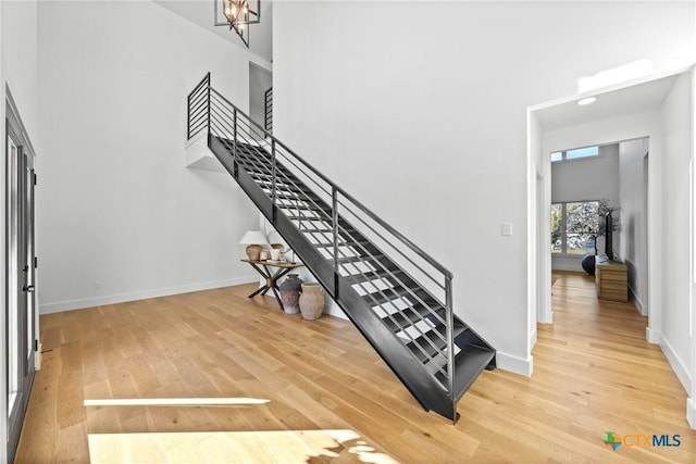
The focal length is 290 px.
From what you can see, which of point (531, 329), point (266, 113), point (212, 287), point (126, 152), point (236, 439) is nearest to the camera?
point (236, 439)

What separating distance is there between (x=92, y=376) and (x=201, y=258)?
3532 millimetres

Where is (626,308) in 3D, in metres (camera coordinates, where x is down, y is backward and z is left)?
(1.13, -4.32, -4.15)

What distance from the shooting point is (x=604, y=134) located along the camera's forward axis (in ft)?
10.2

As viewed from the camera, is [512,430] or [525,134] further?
[525,134]

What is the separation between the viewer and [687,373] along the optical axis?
2199 mm

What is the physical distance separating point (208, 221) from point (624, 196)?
8.01 metres

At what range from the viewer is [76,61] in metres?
4.49

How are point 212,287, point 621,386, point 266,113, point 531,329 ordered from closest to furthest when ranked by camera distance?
point 621,386
point 531,329
point 212,287
point 266,113

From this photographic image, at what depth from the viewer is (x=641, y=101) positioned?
2627 mm

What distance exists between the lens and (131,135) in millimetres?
5000

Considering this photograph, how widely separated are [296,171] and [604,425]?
432 centimetres

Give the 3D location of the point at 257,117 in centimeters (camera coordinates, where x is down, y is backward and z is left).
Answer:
(-313, -795, 249)

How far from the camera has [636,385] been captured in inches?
90.5

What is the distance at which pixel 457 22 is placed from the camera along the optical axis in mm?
2828

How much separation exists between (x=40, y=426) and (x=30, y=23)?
3.39 m

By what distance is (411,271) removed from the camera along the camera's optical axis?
325 cm

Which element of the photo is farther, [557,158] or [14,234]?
[557,158]

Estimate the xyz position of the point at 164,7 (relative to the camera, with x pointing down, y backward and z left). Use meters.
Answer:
(-4.21, -5.43, 3.43)

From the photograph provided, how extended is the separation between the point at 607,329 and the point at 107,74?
8101mm

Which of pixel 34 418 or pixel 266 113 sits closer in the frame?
pixel 34 418

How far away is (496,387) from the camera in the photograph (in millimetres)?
2320

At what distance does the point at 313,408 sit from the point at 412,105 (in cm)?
302
